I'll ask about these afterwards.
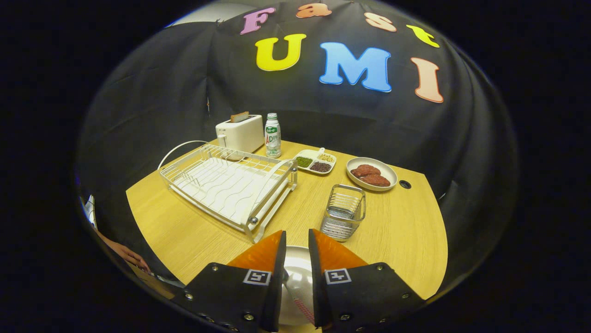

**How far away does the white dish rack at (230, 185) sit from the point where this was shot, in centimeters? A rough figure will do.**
Its depth is about 42 centimeters.

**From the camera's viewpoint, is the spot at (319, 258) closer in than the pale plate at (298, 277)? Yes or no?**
Yes.

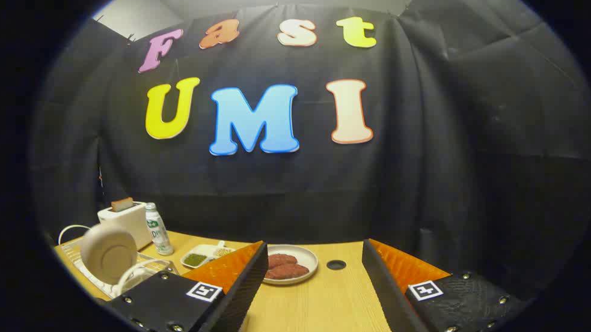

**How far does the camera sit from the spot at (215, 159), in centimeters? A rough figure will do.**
Estimated at 71 centimeters.

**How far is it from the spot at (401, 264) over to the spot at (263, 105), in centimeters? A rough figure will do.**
Around 72 centimeters.

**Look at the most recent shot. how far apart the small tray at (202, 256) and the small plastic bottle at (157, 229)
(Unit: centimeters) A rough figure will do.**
Straight line: 17 centimeters.

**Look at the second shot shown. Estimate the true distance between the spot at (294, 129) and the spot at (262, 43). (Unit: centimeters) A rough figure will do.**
Approximately 48 centimeters.

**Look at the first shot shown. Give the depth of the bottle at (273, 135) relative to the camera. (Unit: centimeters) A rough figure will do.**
Around 54 centimeters.

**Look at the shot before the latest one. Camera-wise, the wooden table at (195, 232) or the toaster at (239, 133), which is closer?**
The wooden table sits closer.

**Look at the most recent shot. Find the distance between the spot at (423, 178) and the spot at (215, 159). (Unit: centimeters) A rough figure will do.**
Close to 81 centimeters.

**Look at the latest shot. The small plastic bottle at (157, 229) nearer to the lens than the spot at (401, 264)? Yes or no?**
No.

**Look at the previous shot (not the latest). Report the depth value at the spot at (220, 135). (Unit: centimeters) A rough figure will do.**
It's 48 centimeters away.

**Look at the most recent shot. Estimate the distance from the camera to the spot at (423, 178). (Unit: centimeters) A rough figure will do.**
That's 65 centimeters.

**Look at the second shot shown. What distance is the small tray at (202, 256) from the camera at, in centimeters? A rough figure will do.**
Somewhere near 49 centimeters.

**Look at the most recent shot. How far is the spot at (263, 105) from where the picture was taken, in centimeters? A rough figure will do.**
It's 71 centimeters away.

